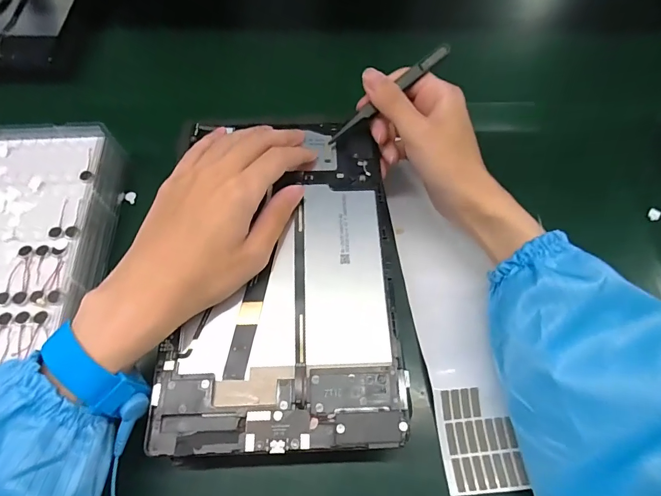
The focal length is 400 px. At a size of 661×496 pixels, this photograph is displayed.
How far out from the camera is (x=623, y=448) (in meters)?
0.221

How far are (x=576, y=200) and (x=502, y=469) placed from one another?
10.88 inches

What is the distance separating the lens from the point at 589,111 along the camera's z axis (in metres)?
0.415

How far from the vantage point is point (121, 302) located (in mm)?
230

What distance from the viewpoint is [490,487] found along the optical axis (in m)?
0.266

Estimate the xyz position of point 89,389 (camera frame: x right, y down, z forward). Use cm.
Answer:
(-13.0, 7.7, 21.8)

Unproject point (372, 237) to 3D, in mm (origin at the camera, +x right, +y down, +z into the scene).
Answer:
(30, -8, 289)

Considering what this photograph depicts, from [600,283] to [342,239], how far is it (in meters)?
0.162

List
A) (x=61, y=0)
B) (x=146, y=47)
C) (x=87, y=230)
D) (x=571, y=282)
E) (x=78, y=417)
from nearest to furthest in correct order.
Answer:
1. (x=78, y=417)
2. (x=571, y=282)
3. (x=87, y=230)
4. (x=61, y=0)
5. (x=146, y=47)

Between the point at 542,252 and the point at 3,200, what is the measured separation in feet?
1.310

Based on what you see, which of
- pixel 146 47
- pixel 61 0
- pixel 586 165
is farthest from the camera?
pixel 146 47

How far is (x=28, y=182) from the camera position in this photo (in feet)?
1.057

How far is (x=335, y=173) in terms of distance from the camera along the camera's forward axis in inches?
12.35

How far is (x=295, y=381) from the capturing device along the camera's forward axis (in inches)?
9.55

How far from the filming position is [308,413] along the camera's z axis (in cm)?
23.6

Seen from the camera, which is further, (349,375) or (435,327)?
(435,327)

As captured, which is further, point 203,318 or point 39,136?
point 39,136

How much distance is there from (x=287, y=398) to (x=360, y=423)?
45 millimetres

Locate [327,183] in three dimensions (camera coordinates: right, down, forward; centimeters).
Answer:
(-0.3, -5.0, 31.0)

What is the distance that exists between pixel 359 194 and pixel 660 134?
31.7cm

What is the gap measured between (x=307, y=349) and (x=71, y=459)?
5.43 inches

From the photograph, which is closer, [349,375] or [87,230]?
[349,375]

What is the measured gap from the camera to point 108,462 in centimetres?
23.5
